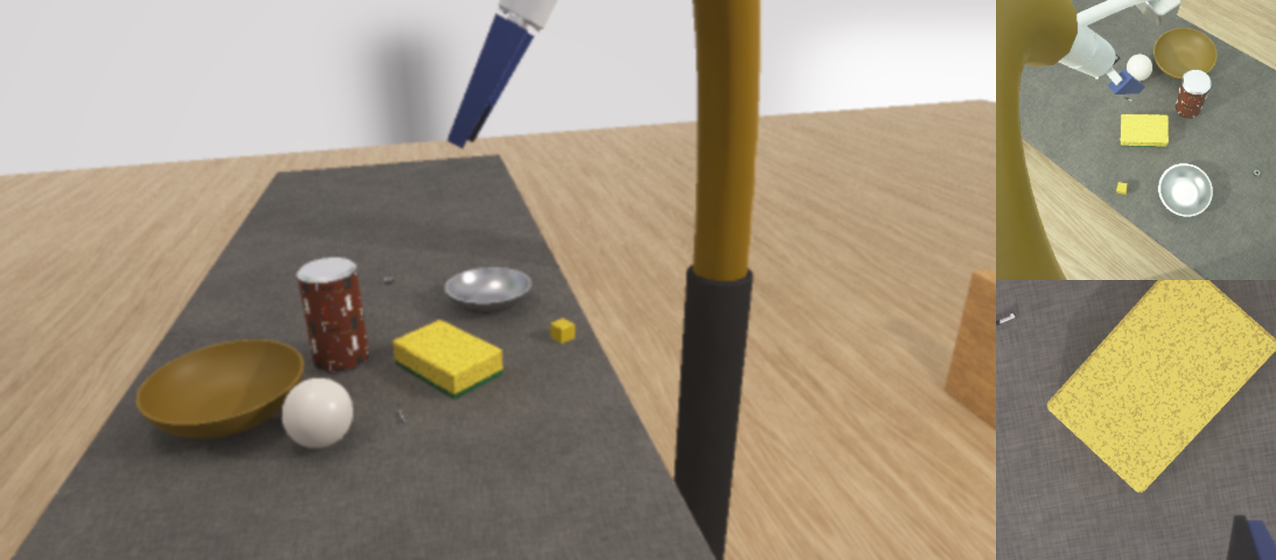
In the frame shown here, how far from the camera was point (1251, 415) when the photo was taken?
0.398 m

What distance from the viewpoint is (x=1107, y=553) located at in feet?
1.335

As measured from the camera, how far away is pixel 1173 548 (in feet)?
1.327

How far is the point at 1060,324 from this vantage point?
40.1cm
